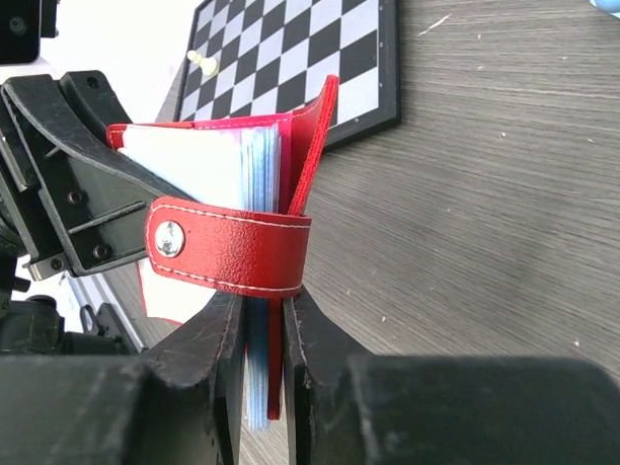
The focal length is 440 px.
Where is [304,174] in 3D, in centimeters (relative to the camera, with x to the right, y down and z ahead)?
(-0.2, -1.6, 12.2)

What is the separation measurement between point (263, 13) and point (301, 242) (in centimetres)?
42.1

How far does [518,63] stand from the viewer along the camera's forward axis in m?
0.273

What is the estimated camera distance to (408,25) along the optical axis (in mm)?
343

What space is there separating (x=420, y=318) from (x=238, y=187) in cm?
17.9

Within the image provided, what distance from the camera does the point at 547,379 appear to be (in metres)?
0.034

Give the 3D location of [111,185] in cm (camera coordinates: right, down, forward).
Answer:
(-9.2, -2.2, 19.5)

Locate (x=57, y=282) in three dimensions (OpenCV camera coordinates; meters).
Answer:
(-0.419, 0.082, 0.689)

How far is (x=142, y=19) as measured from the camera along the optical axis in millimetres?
638

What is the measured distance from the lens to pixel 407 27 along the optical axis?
1.129 feet

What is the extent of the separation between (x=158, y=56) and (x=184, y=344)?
2.264 feet

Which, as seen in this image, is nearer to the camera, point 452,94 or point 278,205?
point 278,205

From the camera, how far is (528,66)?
0.268 metres

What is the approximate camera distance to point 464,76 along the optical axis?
0.296m

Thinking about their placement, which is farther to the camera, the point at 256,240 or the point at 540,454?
the point at 256,240

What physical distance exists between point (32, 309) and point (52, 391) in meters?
0.461

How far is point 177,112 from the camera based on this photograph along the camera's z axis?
1.770ft

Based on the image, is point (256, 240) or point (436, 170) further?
point (436, 170)

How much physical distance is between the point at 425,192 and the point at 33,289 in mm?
654

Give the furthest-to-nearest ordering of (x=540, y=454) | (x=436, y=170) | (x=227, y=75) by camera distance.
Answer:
(x=227, y=75), (x=436, y=170), (x=540, y=454)

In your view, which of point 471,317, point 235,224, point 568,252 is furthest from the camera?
point 471,317

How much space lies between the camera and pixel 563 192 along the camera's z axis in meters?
0.234

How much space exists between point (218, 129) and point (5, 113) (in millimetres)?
134
